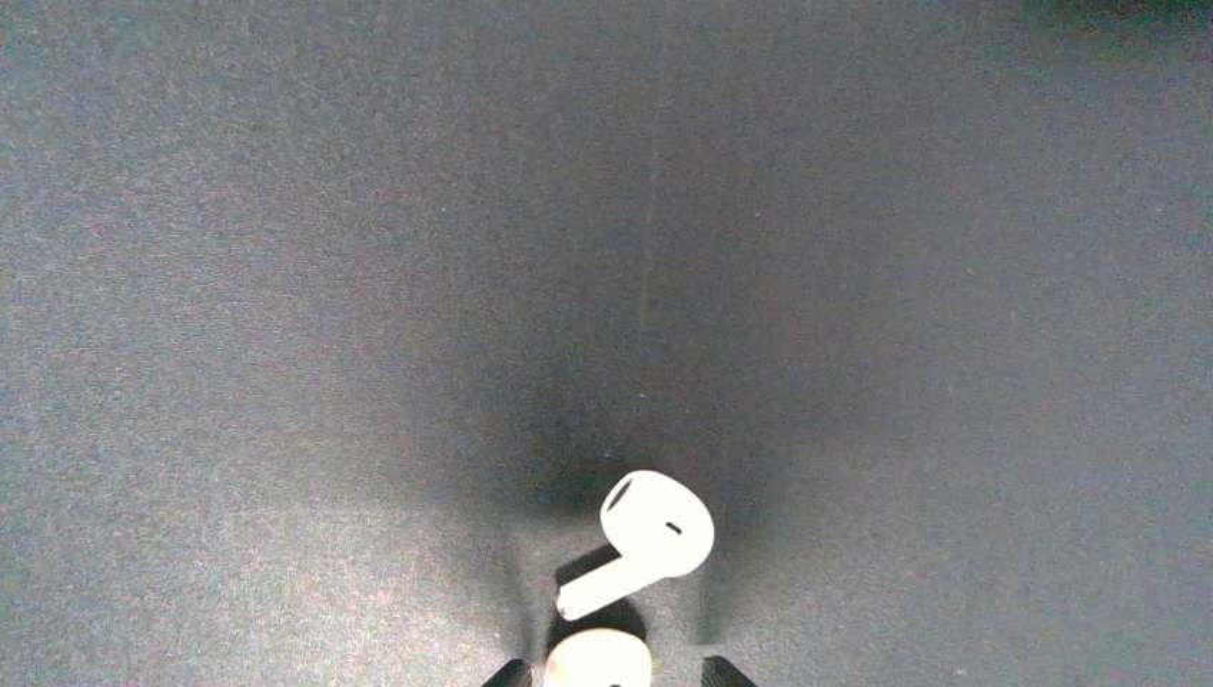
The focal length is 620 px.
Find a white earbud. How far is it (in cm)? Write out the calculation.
Pixel: (600, 659)
Endpoints: (549, 657), (650, 657)
Size in the image = 650 − 549 = 101 px
Real size ≈ 1.8 cm
Depth = focal length × real size / size in the image = 620 × 1.8 / 101 = 11.0 cm
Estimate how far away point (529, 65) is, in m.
0.09
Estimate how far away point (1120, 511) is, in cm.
11.9
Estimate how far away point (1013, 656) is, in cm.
12.4
